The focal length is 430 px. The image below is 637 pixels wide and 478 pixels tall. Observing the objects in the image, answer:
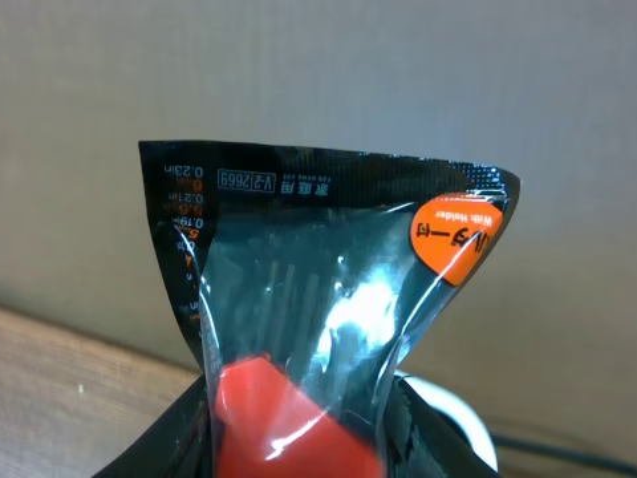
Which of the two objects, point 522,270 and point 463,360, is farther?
point 463,360

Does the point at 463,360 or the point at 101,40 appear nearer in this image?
the point at 101,40

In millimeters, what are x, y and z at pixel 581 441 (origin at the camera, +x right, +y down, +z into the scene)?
(128, 99, 212)

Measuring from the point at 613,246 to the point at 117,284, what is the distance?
259 millimetres

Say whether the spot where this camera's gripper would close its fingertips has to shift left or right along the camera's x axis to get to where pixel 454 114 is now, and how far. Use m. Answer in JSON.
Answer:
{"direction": "right", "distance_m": 0.052}

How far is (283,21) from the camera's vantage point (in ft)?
0.505

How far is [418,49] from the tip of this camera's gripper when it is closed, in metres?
0.117

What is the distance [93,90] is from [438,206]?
7.15 inches

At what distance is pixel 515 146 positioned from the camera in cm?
15.3

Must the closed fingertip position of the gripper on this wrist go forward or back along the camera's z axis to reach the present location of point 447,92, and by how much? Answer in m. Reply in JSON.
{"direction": "forward", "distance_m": 0.056}

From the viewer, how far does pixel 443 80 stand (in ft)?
0.487

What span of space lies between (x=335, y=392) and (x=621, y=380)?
0.573 feet

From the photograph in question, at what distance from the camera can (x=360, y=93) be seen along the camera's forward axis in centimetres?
16.0

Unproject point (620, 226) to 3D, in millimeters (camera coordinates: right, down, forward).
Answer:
(108, -5, 156)

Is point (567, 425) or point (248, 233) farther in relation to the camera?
point (567, 425)

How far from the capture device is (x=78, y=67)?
0.190 metres

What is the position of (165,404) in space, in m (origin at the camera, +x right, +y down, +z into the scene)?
(-0.090, 0.097, 0.248)

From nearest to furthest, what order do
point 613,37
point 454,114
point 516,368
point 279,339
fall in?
point 279,339, point 613,37, point 454,114, point 516,368

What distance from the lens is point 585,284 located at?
17.2 centimetres

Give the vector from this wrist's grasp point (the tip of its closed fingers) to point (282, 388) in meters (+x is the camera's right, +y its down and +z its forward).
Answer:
(-0.003, -0.008, -0.019)

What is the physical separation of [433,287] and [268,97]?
12.0cm

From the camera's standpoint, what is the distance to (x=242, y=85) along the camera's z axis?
0.563 feet

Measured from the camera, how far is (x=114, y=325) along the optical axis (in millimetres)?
290

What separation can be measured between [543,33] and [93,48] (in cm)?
17.5

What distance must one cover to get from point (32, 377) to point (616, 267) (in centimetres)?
31.2

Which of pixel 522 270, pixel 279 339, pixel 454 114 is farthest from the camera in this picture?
pixel 522 270

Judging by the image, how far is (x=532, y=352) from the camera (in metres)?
0.196
